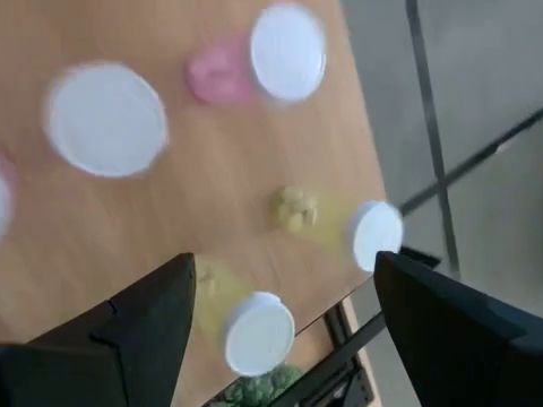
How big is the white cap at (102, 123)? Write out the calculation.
Real size: about 2.6 cm
Opposite edges: (72, 164), (138, 76)
Size in the image = sqrt((138 - 72)^2 + (164 - 76)^2) = 110 px
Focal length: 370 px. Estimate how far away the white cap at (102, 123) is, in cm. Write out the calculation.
Distance = focal length * real size / size in the image = 370 * 2.6 / 110 = 8.7 cm
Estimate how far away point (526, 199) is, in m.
2.345
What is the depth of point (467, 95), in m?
1.834
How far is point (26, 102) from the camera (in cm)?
12.7
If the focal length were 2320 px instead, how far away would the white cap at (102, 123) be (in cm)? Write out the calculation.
Distance = focal length * real size / size in the image = 2320 * 2.6 / 110 = 54.8 cm
